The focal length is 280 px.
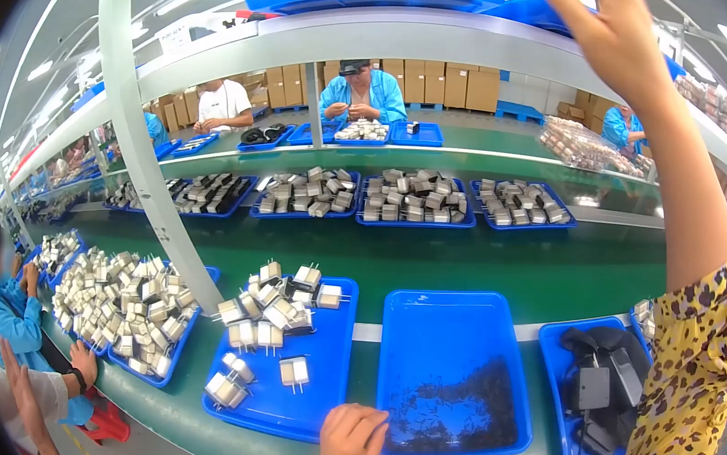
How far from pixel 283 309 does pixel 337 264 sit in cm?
37.7

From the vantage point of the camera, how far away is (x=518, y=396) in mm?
342

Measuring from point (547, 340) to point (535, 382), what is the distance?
8.4 centimetres

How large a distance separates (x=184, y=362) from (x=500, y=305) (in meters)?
0.668

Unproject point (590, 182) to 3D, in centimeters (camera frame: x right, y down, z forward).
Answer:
(128.5, -27.1, 118.2)

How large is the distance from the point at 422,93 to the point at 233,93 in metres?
4.392

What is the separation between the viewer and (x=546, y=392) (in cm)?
34.4

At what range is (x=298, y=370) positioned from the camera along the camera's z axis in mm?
413

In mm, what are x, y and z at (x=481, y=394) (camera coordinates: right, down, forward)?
(192, 280, 375)

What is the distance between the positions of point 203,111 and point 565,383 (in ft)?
8.944

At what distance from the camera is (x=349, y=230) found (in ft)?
2.583

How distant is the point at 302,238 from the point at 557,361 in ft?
2.386

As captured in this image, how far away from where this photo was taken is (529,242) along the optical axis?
0.718m

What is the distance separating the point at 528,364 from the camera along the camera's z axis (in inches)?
16.57

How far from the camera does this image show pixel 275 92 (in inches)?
212.97

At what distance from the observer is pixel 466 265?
757 mm

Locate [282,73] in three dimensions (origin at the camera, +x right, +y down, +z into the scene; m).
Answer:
(-1.806, -3.307, 5.163)

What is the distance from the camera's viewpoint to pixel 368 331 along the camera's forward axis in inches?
19.27
